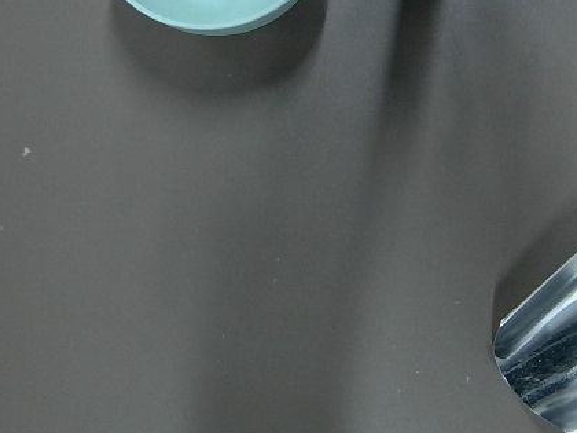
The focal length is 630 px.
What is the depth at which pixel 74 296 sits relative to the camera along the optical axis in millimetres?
388

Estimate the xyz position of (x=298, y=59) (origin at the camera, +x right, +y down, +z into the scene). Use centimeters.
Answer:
(0.6, -9.5, 37.8)

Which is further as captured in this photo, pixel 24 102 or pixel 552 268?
pixel 24 102

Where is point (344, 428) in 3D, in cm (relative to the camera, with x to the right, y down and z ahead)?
(3.1, 11.8, 36.4)

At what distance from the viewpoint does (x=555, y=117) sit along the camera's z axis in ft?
1.171

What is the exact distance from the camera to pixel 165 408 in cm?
37.8

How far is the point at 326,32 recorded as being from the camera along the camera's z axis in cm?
37.7

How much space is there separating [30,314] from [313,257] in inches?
6.81

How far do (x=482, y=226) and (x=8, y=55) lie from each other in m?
0.309

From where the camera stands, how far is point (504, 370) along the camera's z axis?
348mm

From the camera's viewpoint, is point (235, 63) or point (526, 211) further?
point (235, 63)

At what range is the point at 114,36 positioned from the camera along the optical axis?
39.3 centimetres

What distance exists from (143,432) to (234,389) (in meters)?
0.058

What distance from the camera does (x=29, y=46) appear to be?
400mm

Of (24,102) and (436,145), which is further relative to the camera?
(24,102)

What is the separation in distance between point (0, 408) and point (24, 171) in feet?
0.464

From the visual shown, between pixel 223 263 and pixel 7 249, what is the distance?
0.134 meters

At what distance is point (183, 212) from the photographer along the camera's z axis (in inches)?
15.04

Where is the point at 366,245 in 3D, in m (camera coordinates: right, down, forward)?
(0.045, 0.017, 0.367)

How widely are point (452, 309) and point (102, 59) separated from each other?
0.849ft

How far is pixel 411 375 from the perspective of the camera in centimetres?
36.1
